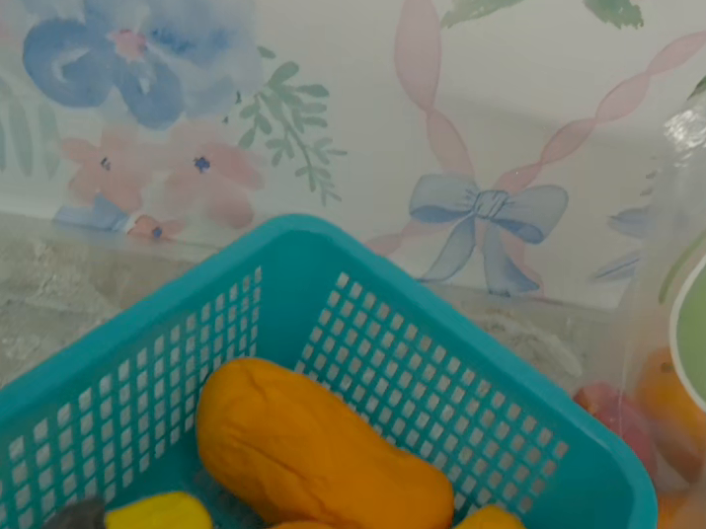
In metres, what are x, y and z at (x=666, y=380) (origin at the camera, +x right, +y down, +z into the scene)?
(0.163, 0.055, 0.340)

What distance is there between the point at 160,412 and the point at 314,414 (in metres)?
0.081

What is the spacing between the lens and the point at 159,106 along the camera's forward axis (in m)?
0.477

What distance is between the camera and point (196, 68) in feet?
1.512

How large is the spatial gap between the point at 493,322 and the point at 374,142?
18.7 cm

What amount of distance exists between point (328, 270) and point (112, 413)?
0.142 meters

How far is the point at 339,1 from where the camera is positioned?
1.438ft

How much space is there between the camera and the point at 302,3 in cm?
43.7

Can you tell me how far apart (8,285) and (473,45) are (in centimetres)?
34.8

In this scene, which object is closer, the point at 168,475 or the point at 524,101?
the point at 168,475

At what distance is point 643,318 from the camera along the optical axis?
0.334 m

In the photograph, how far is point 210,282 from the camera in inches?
14.49

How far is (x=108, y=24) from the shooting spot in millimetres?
435

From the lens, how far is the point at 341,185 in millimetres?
537

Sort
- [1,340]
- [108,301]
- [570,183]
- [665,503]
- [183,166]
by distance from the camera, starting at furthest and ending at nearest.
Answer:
[570,183], [183,166], [108,301], [1,340], [665,503]

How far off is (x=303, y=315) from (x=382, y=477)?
0.356 ft

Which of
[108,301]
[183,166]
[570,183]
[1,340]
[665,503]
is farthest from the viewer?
[570,183]

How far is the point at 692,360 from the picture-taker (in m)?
0.334

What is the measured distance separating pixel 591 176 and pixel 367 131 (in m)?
0.205

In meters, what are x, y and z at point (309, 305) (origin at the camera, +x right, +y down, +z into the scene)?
(-0.025, 0.021, 0.438)

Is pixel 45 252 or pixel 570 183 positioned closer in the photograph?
pixel 45 252

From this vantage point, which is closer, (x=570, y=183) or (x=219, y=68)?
(x=219, y=68)

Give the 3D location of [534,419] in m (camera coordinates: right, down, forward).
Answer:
(0.107, 0.082, 0.393)
